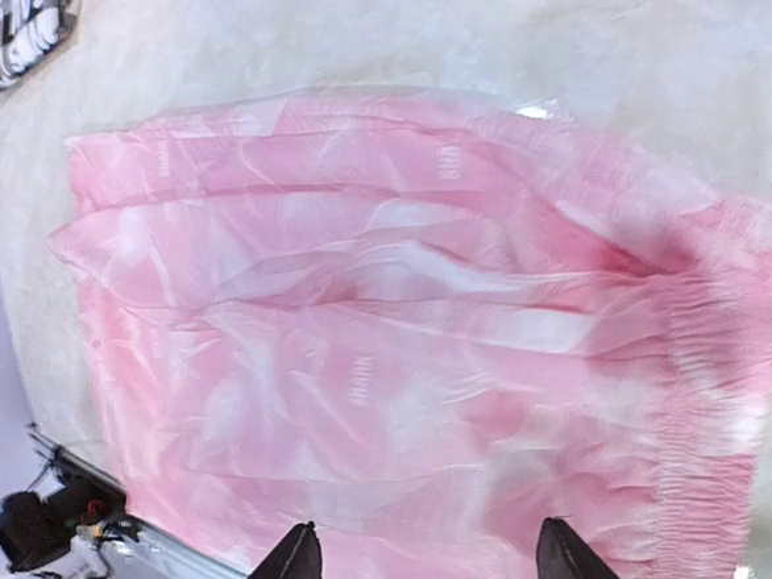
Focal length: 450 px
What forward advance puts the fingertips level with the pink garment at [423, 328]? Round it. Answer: Roughly 4 inches
